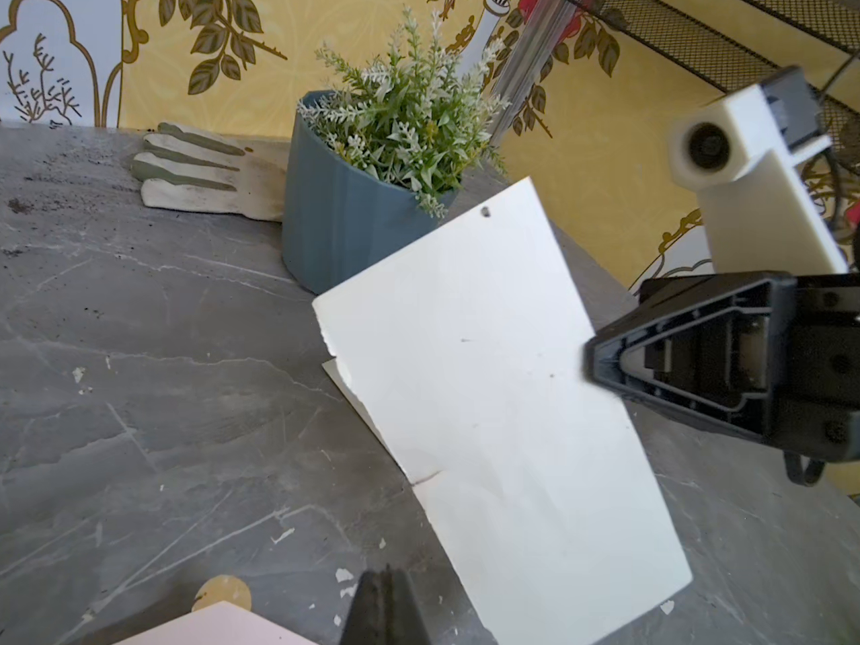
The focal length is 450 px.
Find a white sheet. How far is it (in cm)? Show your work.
Location: (456, 331)
Edges: (415, 243), (629, 620)
Size in the image = √((629 - 415)² + (620 - 243)²) = 434 px
Real size ≈ 17.6 cm
Distance from the camera = focal length · real size / size in the image = 450 · 17.6 / 434 = 18.2 cm
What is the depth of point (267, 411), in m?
0.298
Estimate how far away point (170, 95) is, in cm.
47.3
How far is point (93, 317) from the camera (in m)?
0.292
